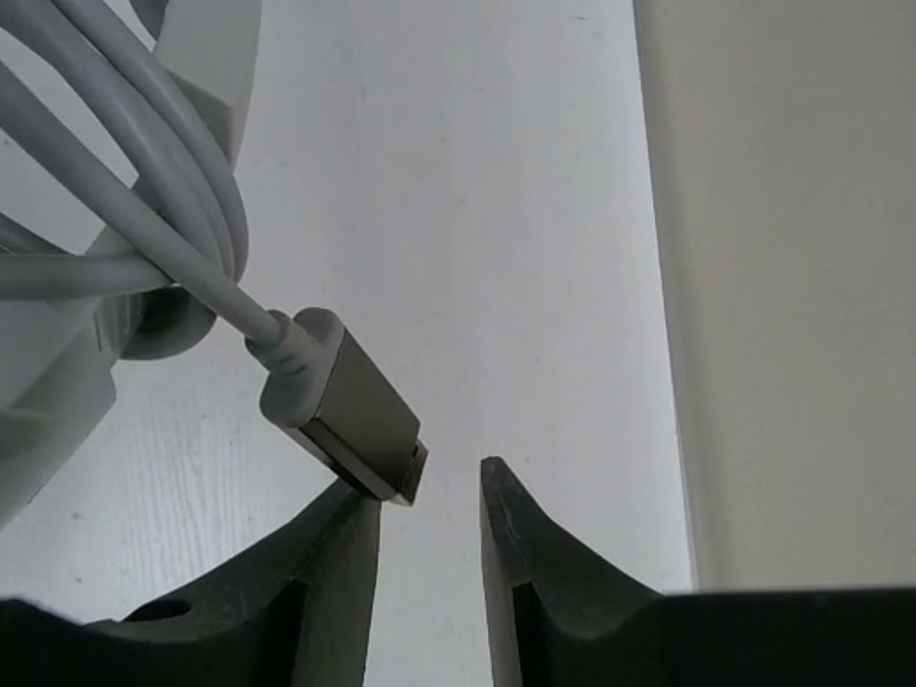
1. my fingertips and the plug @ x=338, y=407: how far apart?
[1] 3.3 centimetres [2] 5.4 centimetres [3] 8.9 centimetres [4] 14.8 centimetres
2
